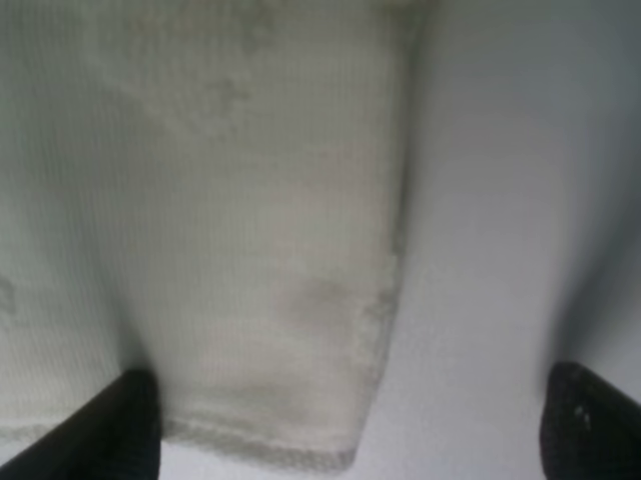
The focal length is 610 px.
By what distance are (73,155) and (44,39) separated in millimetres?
19

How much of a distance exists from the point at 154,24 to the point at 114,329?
0.195 feet

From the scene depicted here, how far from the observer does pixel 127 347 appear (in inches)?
4.85

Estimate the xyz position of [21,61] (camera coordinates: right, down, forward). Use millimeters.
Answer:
(-48, -28, 99)

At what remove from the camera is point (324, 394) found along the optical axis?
0.13m

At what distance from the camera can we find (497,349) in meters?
0.12

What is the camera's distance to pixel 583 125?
0.10 m

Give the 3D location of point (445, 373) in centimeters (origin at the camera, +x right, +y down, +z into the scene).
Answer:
(2.6, 2.8, 12.5)

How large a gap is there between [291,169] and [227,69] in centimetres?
2.0

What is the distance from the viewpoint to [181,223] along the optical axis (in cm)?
11.1

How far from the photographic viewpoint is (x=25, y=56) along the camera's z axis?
99mm

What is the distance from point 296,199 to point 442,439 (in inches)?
2.50

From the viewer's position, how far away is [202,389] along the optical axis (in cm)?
12.7

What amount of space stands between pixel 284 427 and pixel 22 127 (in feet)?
0.26

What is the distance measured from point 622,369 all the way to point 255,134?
0.284ft

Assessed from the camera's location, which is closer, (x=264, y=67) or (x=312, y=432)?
(x=264, y=67)

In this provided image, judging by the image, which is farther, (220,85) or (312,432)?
(312,432)

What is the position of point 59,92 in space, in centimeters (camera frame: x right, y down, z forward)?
(-4.3, -2.4, 10.2)

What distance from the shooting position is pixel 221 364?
4.91 inches

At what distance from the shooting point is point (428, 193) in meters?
0.11

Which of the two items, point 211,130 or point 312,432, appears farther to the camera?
point 312,432
